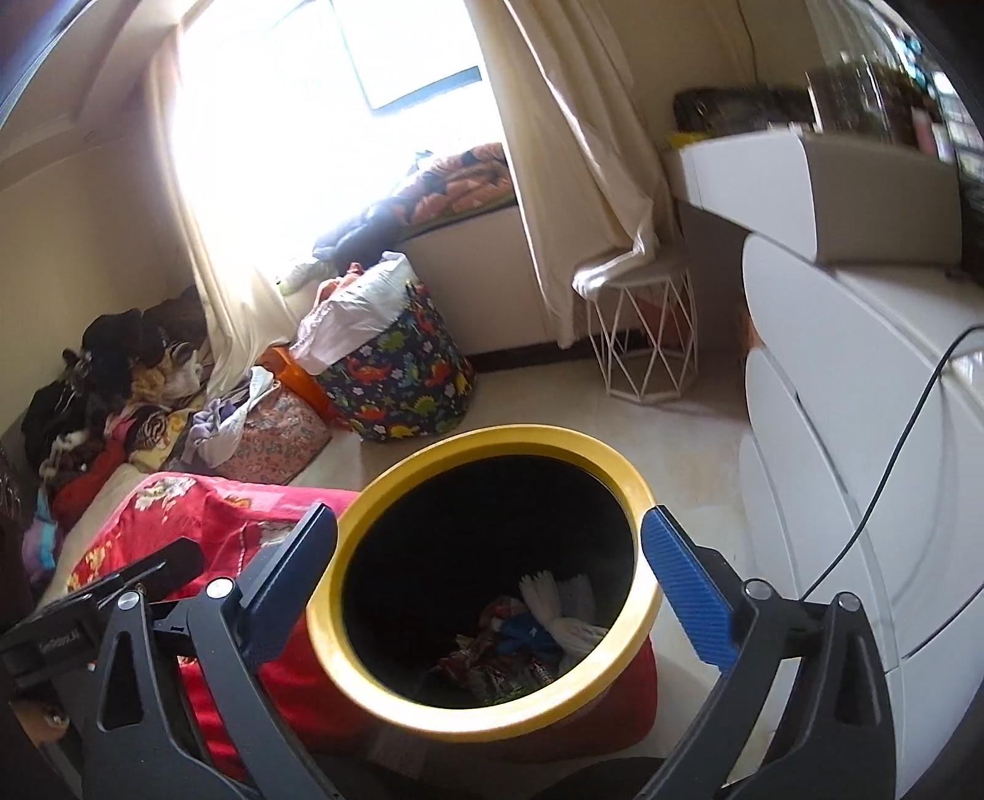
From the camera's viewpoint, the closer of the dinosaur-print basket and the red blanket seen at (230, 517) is the red blanket.
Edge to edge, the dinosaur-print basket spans 0.50 m.
